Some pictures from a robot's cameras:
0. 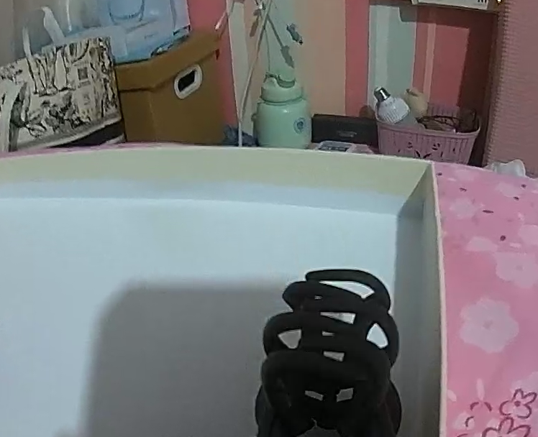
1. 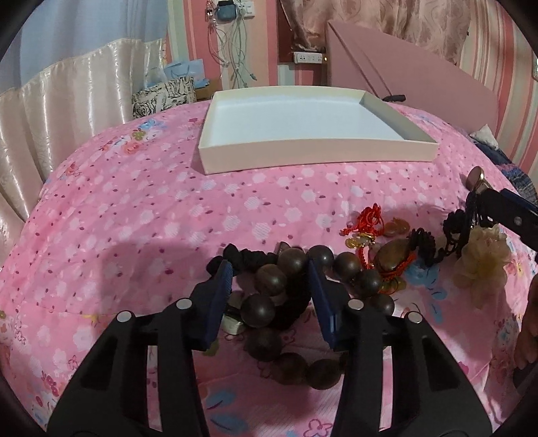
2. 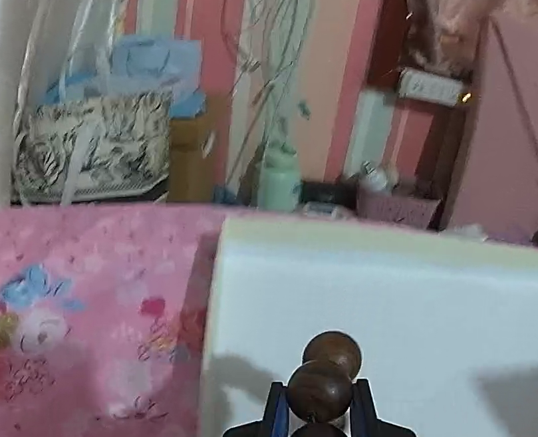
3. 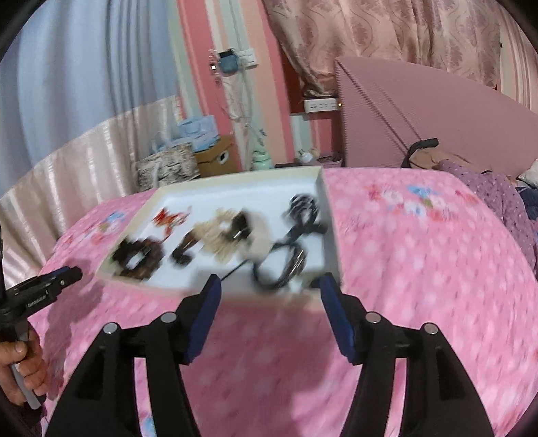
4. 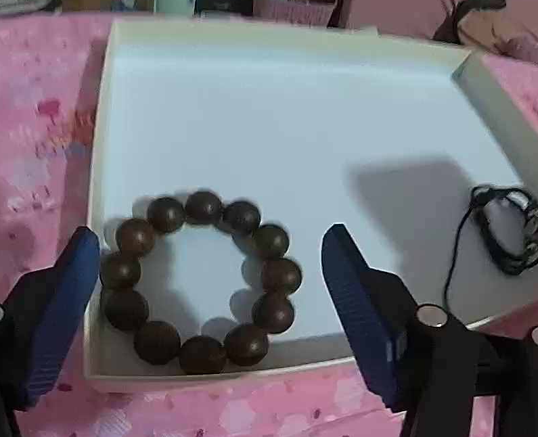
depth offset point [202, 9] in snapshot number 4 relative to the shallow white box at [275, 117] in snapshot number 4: 61.3 centimeters.
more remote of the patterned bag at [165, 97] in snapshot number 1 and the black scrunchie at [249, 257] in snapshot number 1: The patterned bag.
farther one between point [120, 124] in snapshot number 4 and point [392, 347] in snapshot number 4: Point [120, 124] in snapshot number 4.
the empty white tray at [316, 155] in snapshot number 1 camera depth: 21.4 centimeters.
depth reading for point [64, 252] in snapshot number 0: 22.8 centimeters.
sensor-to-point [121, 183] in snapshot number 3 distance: 56.7 centimeters.
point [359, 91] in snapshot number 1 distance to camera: 36.9 centimeters.
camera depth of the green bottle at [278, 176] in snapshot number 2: 92.6 centimeters.
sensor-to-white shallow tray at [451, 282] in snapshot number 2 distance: 29.8 centimeters.
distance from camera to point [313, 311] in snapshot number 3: 18.1 centimeters.
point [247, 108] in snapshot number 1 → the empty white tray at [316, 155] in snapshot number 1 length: 20.8 centimeters.
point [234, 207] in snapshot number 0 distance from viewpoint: 23.8 centimeters.
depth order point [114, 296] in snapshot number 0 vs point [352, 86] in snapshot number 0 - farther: Point [352, 86] in snapshot number 0.
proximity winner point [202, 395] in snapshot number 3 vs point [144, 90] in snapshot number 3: Point [202, 395] in snapshot number 3.
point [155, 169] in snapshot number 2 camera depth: 59.6 centimeters.
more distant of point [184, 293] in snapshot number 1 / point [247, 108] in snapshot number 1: Point [247, 108] in snapshot number 1.
